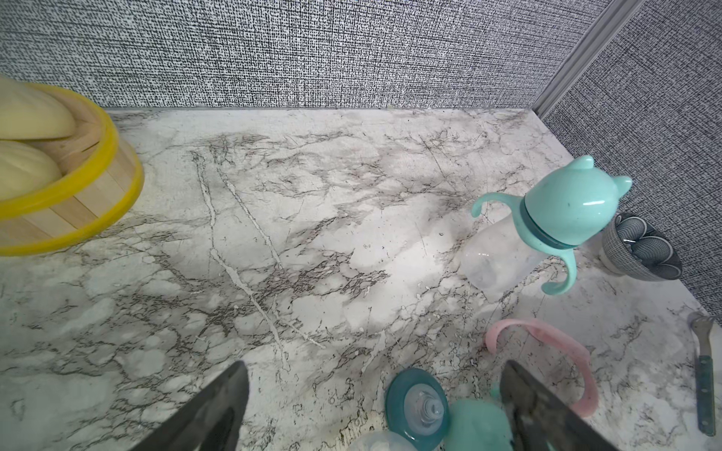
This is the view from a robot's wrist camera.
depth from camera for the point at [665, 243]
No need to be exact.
Around 41 cm.
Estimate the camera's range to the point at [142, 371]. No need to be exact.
Around 22 cm.
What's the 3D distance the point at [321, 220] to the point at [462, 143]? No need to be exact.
Around 33 cm.
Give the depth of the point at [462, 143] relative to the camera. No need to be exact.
Around 50 cm.
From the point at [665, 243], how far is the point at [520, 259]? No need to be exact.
Around 35 cm.
